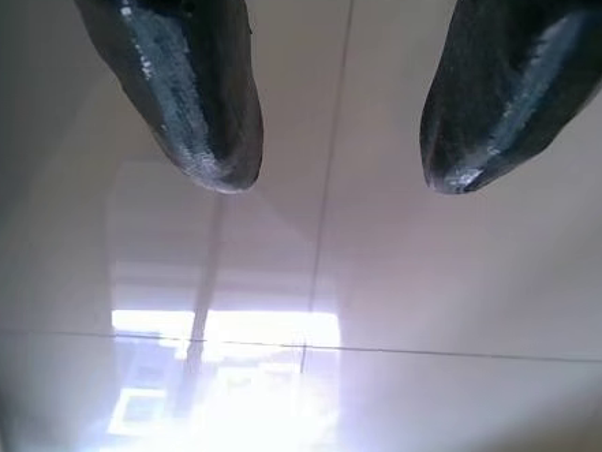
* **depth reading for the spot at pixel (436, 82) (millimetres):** 98
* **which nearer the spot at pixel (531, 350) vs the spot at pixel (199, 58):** spot at pixel (199, 58)
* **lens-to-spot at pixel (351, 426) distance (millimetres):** 997
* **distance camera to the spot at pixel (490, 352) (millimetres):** 928
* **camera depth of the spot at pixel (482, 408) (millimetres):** 986
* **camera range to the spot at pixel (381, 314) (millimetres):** 892
